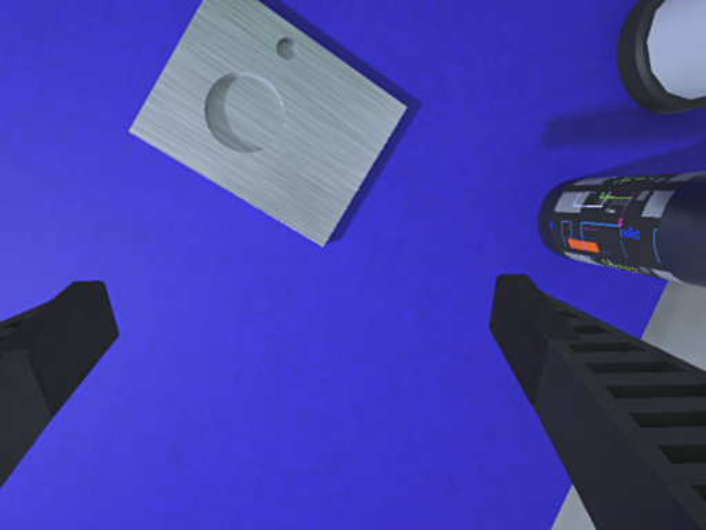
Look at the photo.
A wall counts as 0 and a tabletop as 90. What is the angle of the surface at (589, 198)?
~0°.
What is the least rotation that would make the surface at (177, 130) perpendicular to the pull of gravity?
~0°.
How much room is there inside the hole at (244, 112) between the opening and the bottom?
~0.011 m.
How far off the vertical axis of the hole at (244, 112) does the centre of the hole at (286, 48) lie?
~0.047 m.
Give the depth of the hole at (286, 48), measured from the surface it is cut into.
~0.009 m.
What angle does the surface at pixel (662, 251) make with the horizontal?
~90°.
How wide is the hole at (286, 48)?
~0.013 m.
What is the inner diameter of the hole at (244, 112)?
~0.048 m.
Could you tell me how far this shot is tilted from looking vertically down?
~13°.
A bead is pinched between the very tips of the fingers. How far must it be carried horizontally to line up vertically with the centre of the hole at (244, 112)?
~0.082 m.
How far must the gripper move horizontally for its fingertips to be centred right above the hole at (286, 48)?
~0.116 m.
